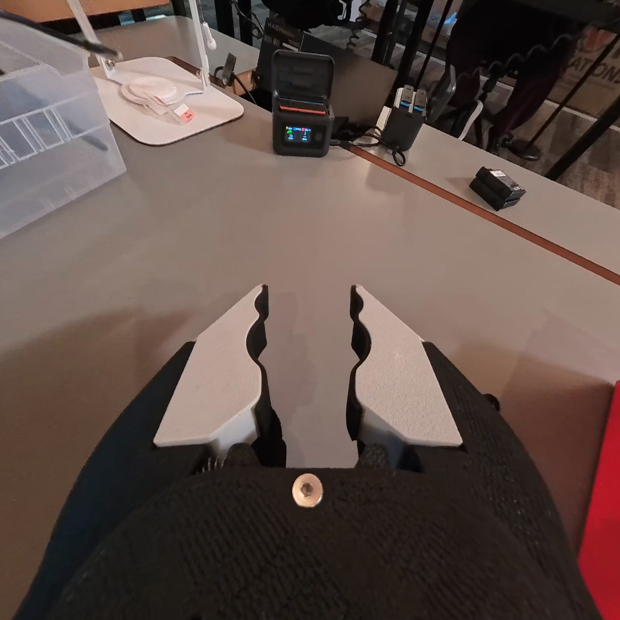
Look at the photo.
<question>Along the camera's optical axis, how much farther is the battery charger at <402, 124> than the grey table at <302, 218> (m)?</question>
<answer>around 0.071 m</answer>
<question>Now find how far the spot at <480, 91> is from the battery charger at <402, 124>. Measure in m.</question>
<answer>around 2.111 m</answer>
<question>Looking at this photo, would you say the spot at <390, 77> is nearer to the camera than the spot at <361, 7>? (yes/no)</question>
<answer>yes</answer>
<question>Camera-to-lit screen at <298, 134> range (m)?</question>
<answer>around 0.330 m</answer>
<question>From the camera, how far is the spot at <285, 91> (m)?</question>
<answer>around 0.333 m</answer>
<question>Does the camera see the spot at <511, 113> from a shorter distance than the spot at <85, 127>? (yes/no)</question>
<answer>no</answer>
